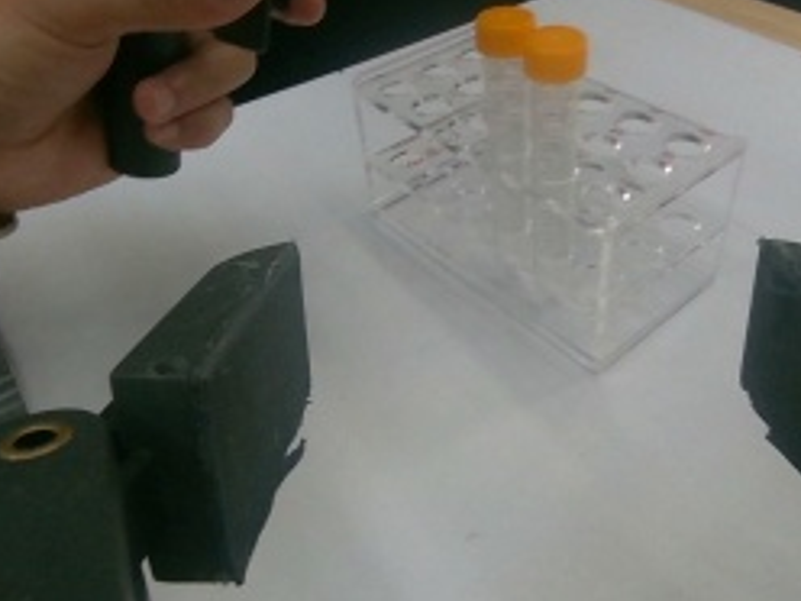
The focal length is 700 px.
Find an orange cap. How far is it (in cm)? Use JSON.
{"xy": [557, 46], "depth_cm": 22.1}
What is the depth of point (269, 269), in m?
0.090
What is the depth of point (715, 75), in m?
0.456
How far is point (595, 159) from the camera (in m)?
0.265
